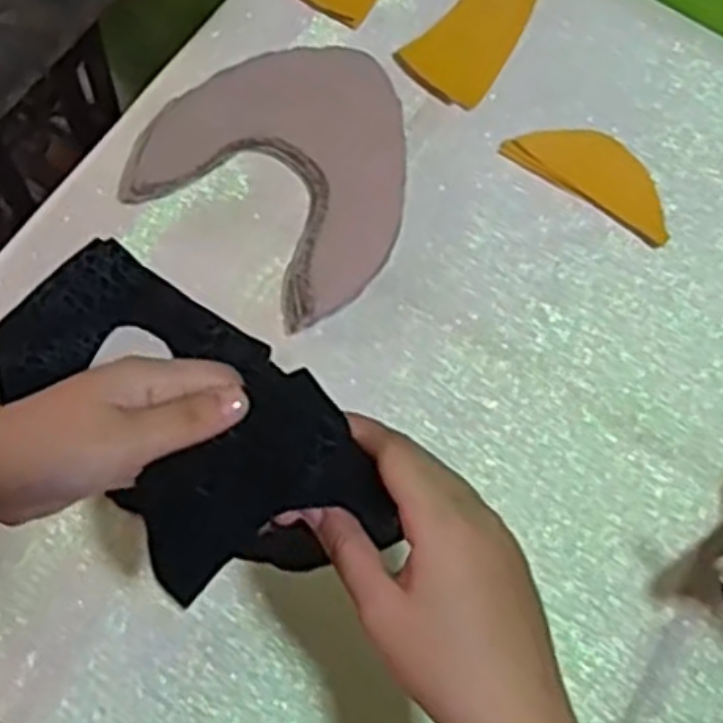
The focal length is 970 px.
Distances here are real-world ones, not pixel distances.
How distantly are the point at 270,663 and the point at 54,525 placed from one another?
14.0 cm

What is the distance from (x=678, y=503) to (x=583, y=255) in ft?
0.491

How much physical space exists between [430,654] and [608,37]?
0.450 metres

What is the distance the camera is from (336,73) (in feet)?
2.025

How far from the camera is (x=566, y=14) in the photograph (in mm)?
647

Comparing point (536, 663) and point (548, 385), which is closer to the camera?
point (536, 663)

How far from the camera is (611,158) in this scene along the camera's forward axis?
63.1cm

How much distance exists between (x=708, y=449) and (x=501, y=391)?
0.120 metres

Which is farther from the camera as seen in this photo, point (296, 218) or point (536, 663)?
point (296, 218)

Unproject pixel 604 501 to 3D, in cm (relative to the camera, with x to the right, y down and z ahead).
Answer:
(13.4, 7.4, 58.3)

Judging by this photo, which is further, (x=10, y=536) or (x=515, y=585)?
(x=10, y=536)

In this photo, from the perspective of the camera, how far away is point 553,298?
606 mm

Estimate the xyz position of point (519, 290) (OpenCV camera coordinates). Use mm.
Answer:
(95, -46, 606)

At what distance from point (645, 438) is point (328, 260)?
209 millimetres

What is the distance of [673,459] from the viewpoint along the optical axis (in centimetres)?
59.4

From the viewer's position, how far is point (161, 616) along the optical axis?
1.805ft

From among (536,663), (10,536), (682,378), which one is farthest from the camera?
(682,378)

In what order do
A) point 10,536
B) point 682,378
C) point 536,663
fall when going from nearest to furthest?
point 536,663, point 10,536, point 682,378

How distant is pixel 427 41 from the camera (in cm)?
63.8

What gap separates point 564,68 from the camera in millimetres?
642

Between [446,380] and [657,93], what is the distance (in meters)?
0.245

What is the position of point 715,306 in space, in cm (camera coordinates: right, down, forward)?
(21.3, -3.7, 61.7)

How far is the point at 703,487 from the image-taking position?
23.24 inches
